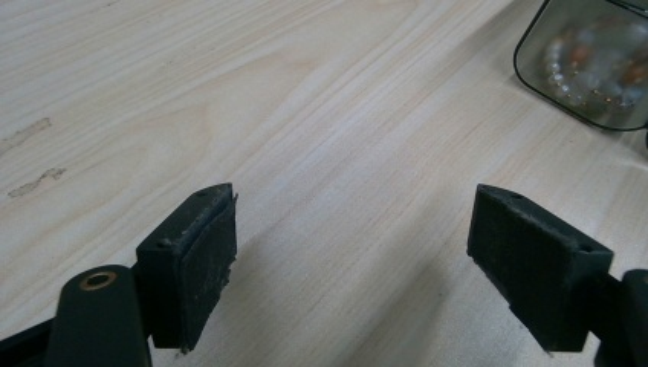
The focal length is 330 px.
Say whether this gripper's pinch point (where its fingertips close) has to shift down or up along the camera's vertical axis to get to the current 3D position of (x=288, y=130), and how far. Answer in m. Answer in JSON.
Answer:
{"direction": "up", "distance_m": 0.029}

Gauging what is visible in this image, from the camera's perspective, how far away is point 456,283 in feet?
0.36

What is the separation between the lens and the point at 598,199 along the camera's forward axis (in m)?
0.13

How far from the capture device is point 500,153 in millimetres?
137

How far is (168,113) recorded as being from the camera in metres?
0.14

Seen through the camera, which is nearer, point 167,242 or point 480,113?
point 167,242

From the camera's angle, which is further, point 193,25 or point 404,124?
point 193,25

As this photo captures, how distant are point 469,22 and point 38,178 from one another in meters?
0.21

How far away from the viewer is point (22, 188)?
12.0 centimetres

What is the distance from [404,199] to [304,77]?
0.241ft

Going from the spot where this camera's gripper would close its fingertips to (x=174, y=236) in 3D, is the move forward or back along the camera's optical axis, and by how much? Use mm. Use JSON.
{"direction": "back", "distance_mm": 47}

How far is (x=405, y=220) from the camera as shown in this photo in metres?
0.12

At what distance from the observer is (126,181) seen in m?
0.12

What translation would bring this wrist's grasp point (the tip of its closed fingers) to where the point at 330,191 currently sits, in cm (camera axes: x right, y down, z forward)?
(-0.7, -0.4, 1.1)

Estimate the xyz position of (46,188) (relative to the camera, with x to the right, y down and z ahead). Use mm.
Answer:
(-101, 2, 120)

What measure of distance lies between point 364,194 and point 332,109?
0.142ft

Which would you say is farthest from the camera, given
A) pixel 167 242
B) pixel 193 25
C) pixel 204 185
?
pixel 193 25

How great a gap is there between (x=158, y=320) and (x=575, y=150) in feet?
0.53

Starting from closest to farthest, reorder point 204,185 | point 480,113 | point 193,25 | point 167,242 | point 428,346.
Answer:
point 167,242
point 428,346
point 204,185
point 480,113
point 193,25

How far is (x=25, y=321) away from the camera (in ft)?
0.32

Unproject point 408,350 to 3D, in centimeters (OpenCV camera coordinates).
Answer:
(2.5, 5.0, 9.9)

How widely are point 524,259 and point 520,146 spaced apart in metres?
0.08

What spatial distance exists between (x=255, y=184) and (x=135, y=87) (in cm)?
7.5

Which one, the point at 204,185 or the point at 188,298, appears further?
the point at 204,185

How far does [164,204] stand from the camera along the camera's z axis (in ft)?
0.39

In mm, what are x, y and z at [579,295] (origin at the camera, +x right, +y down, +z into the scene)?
(49, 21, 62)

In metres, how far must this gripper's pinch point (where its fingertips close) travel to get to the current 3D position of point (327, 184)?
0.02
